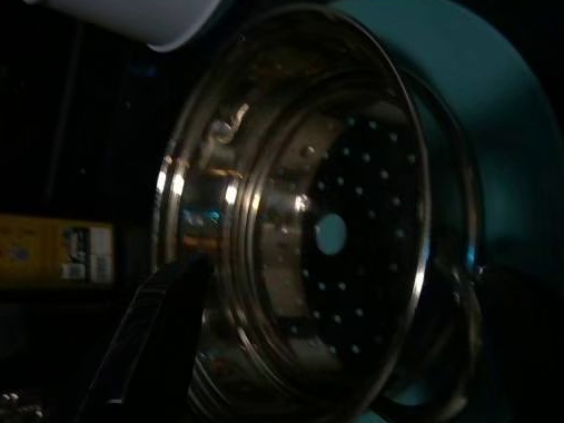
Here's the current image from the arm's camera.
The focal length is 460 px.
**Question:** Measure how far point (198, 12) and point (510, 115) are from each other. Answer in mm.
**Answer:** 250 mm

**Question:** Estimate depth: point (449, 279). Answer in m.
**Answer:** 0.115 m

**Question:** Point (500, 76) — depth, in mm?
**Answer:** 154 mm

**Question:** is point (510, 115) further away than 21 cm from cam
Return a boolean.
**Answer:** false

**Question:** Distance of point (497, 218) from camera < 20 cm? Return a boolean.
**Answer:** true

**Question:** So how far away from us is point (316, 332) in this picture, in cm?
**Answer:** 20.4 cm

